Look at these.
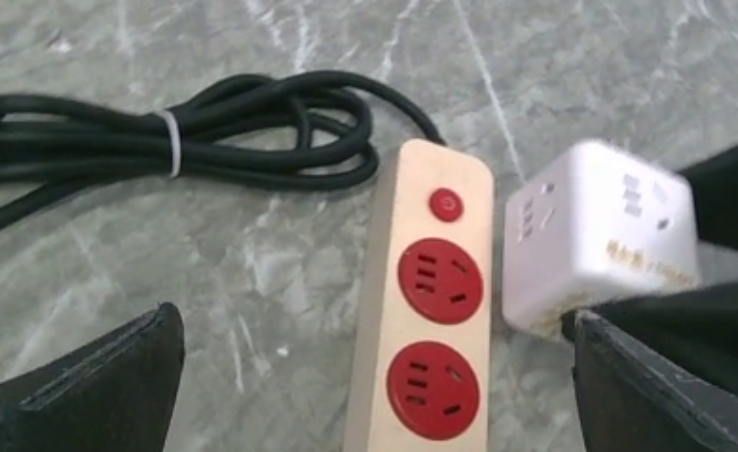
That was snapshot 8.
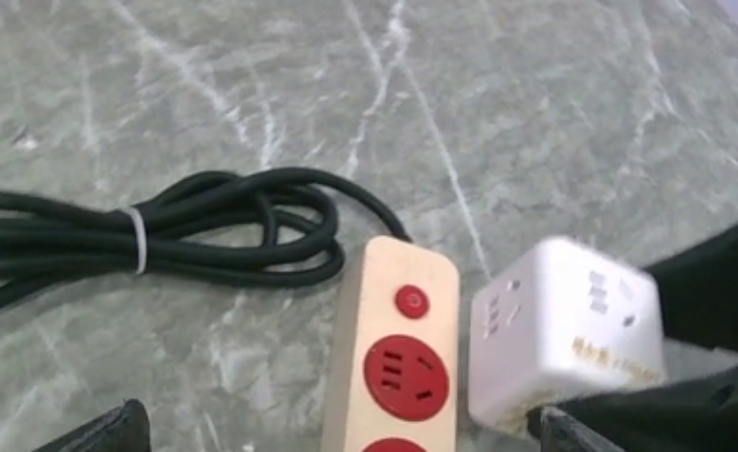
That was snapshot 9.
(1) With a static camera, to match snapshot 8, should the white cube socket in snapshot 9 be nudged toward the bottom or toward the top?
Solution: Toward the top.
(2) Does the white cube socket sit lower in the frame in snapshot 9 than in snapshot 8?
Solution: Yes.
